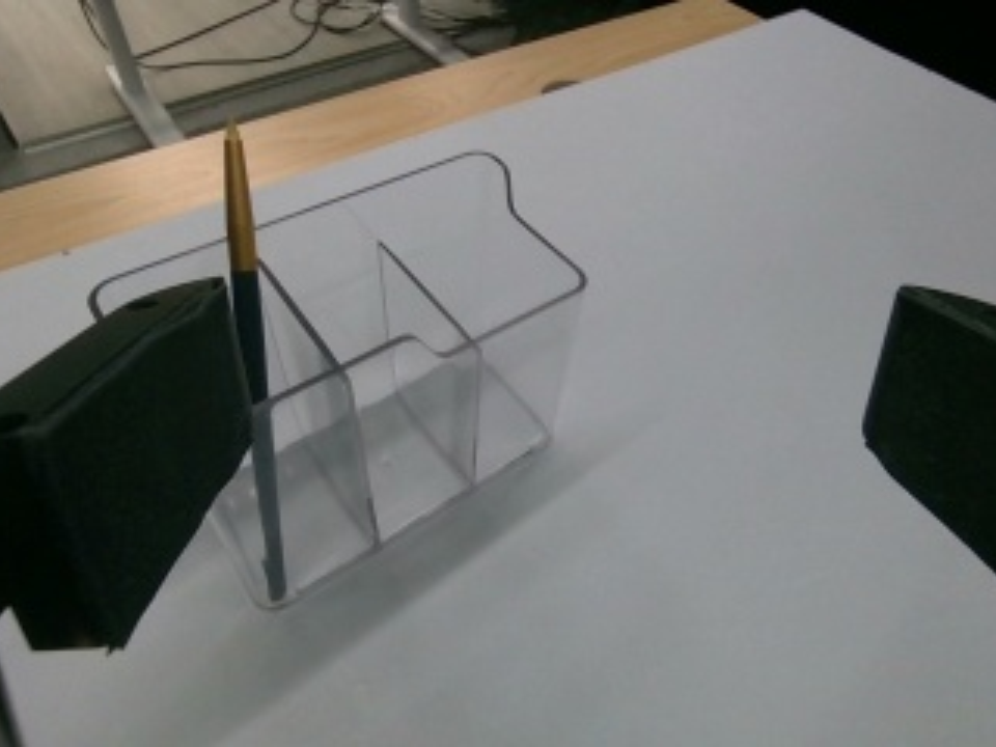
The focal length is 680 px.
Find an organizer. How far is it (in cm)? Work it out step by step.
Location: (421, 291)
Edge pixels: (288, 215), (453, 498)
Size in pixels = √((453 − 288)² + (498 − 215)²) = 328 px
Real size ≈ 11.1 cm
Distance = focal length × real size ÷ size in pixels = 680 × 11.1 ÷ 328 = 23.0 cm
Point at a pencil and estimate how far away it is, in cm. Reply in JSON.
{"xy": [275, 568], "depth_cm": 20.6}
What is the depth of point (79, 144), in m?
1.460
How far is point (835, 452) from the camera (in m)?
0.283
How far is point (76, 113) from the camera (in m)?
1.535
